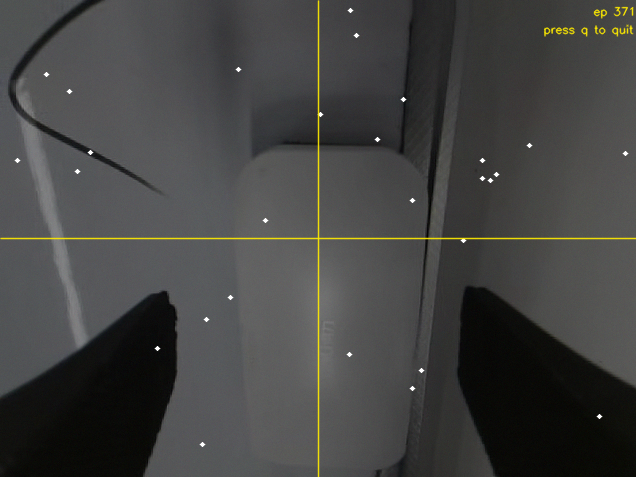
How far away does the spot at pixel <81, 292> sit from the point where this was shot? 203 mm
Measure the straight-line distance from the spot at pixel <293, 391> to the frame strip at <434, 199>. 90 mm
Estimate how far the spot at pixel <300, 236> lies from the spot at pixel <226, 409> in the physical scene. 108 mm
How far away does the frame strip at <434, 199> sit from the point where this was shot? 182 mm
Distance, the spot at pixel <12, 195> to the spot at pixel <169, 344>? 115 mm
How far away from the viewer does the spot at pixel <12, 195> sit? 187 mm
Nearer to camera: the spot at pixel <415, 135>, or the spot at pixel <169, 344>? the spot at pixel <169, 344>
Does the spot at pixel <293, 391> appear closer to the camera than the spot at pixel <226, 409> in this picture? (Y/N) Y
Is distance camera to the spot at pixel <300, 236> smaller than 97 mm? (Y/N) N
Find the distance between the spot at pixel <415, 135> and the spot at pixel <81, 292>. 149 mm
